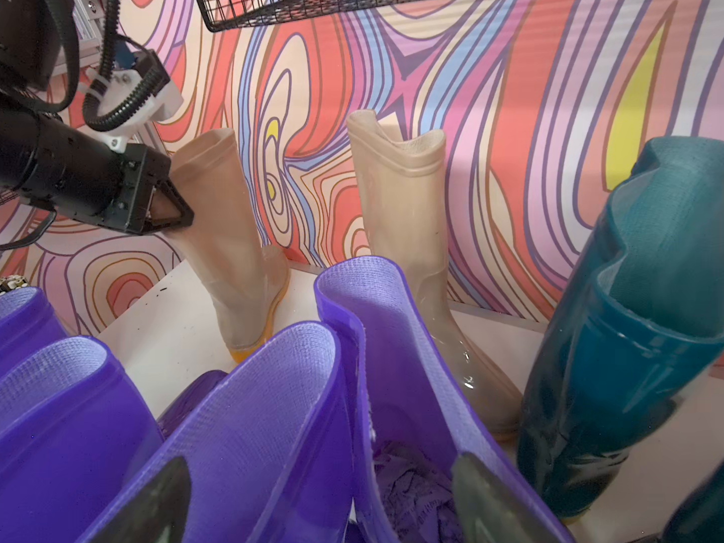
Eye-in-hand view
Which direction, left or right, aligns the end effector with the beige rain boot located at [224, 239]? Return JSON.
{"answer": "left"}

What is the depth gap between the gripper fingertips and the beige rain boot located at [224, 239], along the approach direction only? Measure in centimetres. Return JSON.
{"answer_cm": 30.8}

